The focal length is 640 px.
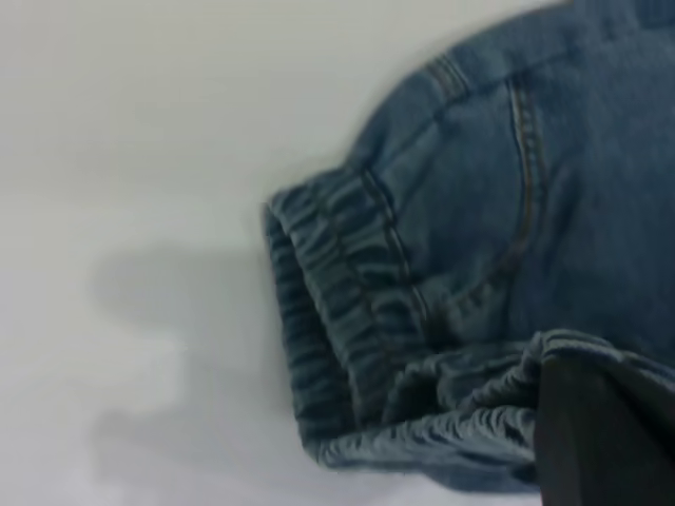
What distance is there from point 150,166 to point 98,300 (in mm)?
58

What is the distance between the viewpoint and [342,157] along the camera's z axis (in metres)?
0.282

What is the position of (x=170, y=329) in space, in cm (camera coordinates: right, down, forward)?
(-7.0, 2.8, 26.1)

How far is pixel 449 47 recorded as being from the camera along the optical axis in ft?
0.953

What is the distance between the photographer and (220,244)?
26.9 cm

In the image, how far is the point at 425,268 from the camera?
26.8 cm

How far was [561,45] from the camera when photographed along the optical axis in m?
0.295

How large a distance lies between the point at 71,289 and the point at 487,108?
0.621 ft

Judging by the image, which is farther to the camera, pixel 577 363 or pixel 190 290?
pixel 190 290

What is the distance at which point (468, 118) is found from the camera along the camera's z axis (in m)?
0.283

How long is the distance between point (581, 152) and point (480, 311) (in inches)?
3.39

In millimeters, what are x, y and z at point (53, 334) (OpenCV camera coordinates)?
(-113, 29, 252)

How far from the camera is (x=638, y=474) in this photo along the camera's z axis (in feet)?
0.281

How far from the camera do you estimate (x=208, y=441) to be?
0.259 m

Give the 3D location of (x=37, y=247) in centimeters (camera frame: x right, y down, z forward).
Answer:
(-12.0, -0.5, 25.4)

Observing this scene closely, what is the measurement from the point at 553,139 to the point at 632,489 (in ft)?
0.745

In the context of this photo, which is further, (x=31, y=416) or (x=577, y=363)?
(x=31, y=416)

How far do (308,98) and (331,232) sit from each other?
0.063m

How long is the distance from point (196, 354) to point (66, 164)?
9.2 centimetres

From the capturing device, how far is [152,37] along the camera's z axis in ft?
0.889
